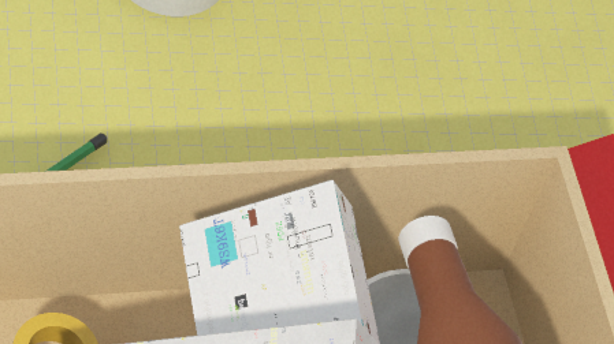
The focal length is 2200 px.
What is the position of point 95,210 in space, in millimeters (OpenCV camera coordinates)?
(-117, 21, 1207)

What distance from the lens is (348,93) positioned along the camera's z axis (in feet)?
4.625

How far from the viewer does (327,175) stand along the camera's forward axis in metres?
1.224

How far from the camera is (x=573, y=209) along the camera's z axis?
1235 millimetres

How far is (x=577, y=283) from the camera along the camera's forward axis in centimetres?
123.5

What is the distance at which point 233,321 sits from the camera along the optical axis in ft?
3.763

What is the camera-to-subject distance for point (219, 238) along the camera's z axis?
1.169 m

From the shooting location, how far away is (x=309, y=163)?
47.97 inches

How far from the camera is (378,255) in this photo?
1.306m

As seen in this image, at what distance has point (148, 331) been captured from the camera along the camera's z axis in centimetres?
127.2
